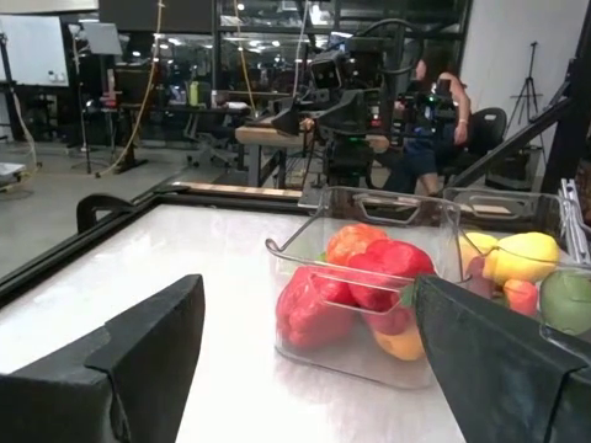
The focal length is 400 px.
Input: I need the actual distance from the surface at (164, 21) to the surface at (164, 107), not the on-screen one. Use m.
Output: 1.089 m.
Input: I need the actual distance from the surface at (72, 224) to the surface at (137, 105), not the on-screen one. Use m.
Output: 1.667 m.
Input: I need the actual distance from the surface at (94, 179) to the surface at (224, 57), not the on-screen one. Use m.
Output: 1.939 m.
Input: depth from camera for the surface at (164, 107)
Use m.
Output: 4.010 m.
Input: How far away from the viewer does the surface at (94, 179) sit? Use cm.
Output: 402.4 cm.
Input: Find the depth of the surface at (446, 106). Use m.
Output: 1.820 m.
